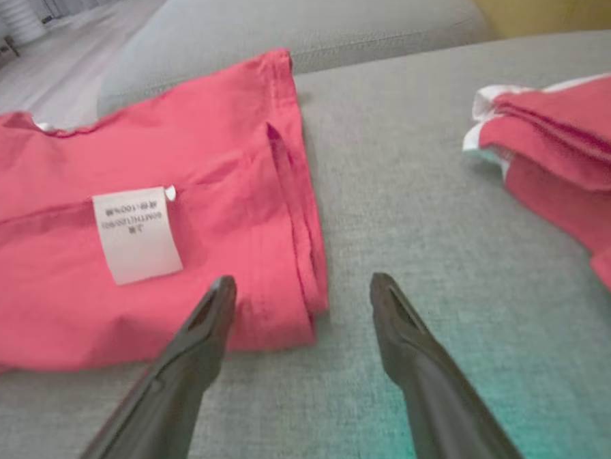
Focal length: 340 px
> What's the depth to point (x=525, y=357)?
roughly 9.6 cm
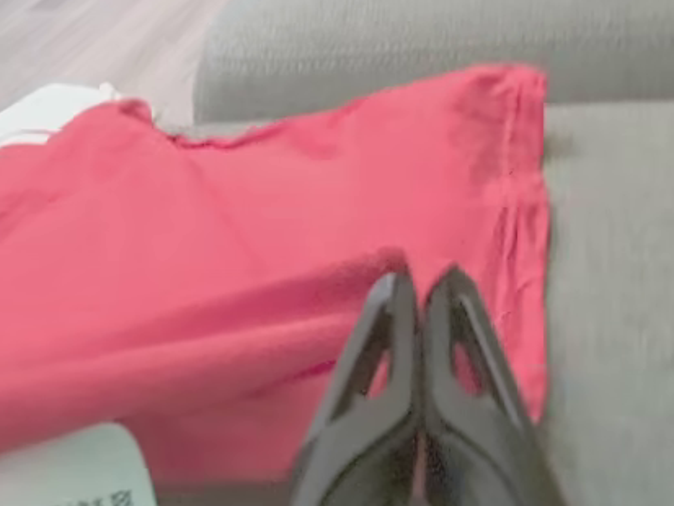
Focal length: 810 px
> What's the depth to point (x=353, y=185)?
roughly 30.0 cm
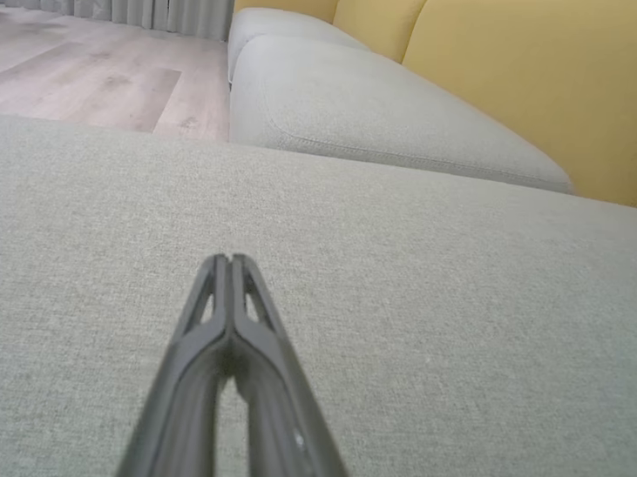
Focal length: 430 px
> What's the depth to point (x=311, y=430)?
roughly 6.2 cm
